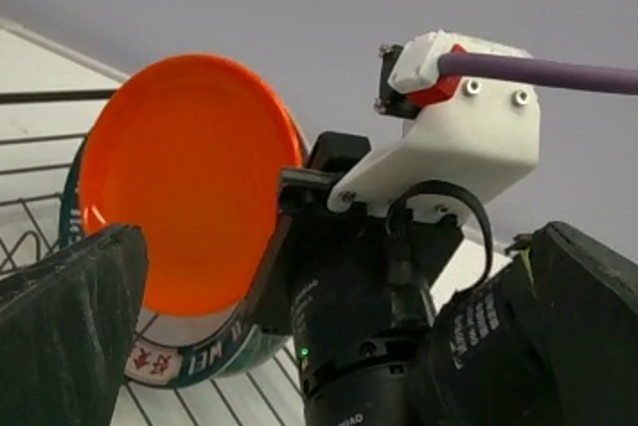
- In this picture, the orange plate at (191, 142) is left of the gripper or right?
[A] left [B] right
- [A]
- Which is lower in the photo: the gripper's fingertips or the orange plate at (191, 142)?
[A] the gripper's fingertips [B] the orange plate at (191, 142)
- [A]
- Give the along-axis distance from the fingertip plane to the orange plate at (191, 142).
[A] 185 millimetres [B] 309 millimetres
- [A]
